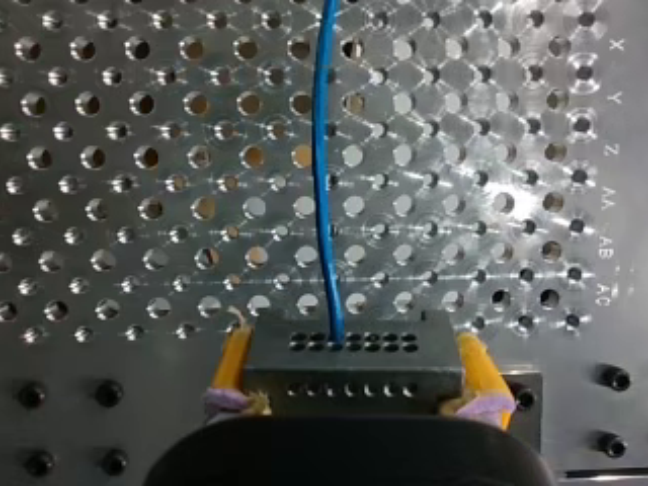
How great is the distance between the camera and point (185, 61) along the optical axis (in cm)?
23.5

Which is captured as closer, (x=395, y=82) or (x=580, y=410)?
(x=395, y=82)

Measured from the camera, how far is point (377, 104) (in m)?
0.238

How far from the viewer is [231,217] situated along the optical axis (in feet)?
0.800

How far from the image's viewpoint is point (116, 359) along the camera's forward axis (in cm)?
25.1

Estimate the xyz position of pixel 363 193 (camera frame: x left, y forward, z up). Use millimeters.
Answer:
(-16, 243, 20)

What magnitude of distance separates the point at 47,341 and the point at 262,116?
12.5 cm

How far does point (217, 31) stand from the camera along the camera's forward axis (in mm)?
233

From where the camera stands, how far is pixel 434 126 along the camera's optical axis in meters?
0.241

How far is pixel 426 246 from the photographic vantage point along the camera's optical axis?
246 millimetres

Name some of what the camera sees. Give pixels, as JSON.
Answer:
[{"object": "blue cable", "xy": [320, 171]}, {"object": "black connector", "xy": [341, 377]}]

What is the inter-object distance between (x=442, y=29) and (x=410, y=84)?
0.92 inches

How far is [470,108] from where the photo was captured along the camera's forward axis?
0.784 ft

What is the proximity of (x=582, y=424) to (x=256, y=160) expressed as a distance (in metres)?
0.177

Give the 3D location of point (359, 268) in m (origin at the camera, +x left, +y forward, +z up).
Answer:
(-0.014, 0.247, -0.010)

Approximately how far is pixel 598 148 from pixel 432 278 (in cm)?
8.4
